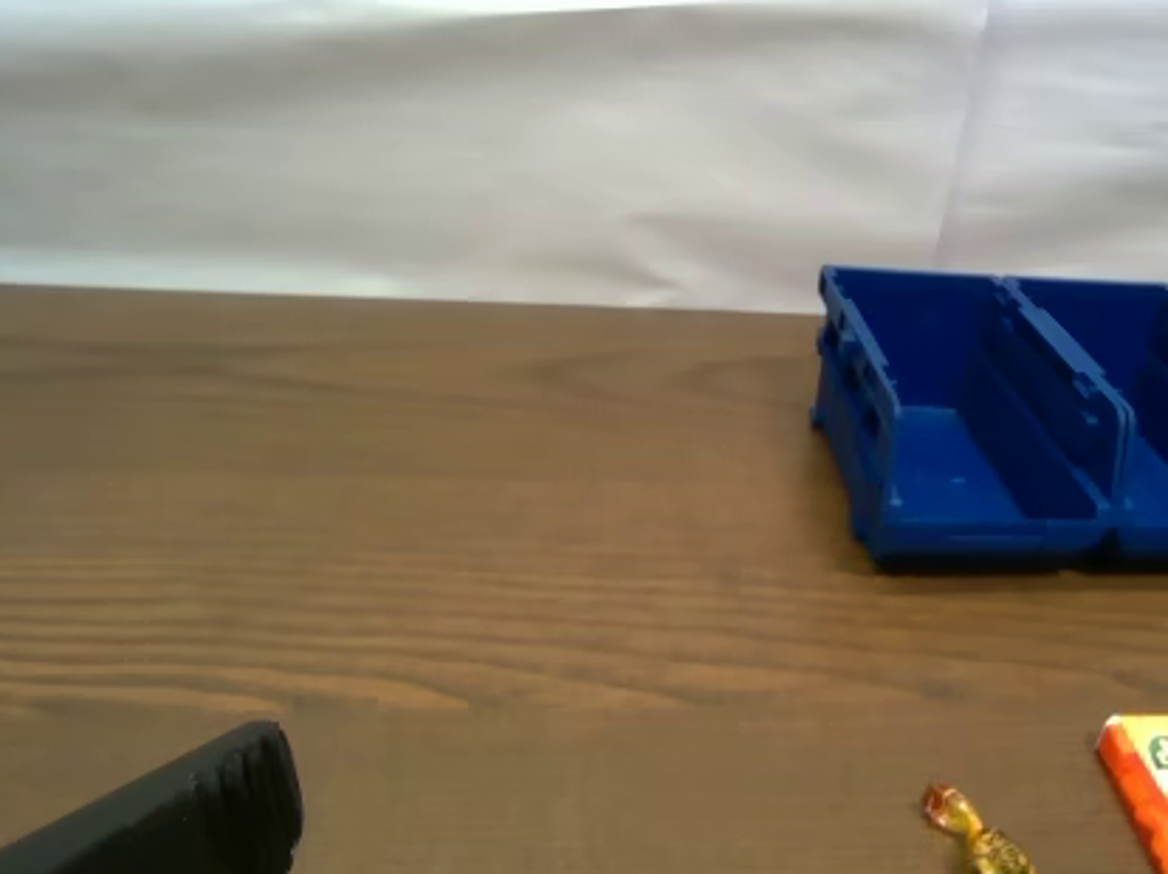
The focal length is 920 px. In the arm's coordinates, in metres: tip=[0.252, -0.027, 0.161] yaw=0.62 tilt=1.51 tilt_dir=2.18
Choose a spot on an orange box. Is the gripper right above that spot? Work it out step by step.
Orange box: at (1149, 742)
Spot straight below the gripper: below the image
Gap right in the image ≈ 0.149 m
Gap up in the image ≈ 0.158 m
Image right, in the arm's axes = (cos(yaw), sin(yaw)) = (cos(0.62), sin(0.62)) = (0.814, 0.581)
Image up, in the arm's axes = (-sin(yaw), cos(yaw)) = (-0.581, 0.814)
Move = gap right × image right + gap up × image up = 0.149 × (0.814, 0.581) + 0.158 × (-0.581, 0.814) = (0.029, 0.215) m
New position = tip + move = (0.252, -0.027) + (0.029, 0.215) = (0.281, 0.188) m
Distance to move = √(0.029² + 0.215²) = 0.217 m
Lined up (within 0.02 m)? 0.217 ≥ 0.02, so no
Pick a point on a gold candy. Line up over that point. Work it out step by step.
Gold candy: at (994, 861)
Spot straight below the gripper: below the image
Gap right in the image ≈ 0.088 m
Gap up in the image ≈ 0.109 m
Image right, in the arm's axes = (cos(yaw), sin(yaw)) = (cos(0.62), sin(0.62)) = (0.814, 0.581)
Image up, in the arm's axes = (-sin(yaw), cos(yaw)) = (-0.581, 0.814)
Move = gap right × image right + gap up × image up = 0.088 × (0.814, 0.581) + 0.109 × (-0.581, 0.814) = (0.008, 0.140) m
New position = tip + move = (0.252, -0.027) + (0.008, 0.140) = (0.260, 0.113) m
Distance to move = √(0.008² + 0.140²) = 0.140 m
Already lined up (within 0.02 m)? 0.140 ≥ 0.02, so no
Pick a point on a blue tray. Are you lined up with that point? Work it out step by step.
Blue tray: at (1129, 421)
Spot straight below the gripper: below the image
Gap right in the image ≈ 0.155 m
Gap up in the image ≈ 0.265 m
Image right, in the arm's axes = (cos(yaw), sin(yaw)) = (cos(0.62), sin(0.62)) = (0.814, 0.581)
Image up, in the arm's axes = (-sin(yaw), cos(yaw)) = (-0.581, 0.814)
Move = gap right × image right + gap up × image up = 0.155 × (0.814, 0.581) + 0.265 × (-0.581, 0.814) = (-0.028, 0.306) m
New position = tip + move = (0.252, -0.027) + (-0.028, 0.306) = (0.224, 0.279) m
Distance to move = √((-0.028)² + 0.306²) = 0.307 m
Lined up (within 0.02 m)? 0.307 ≥ 0.02, so no
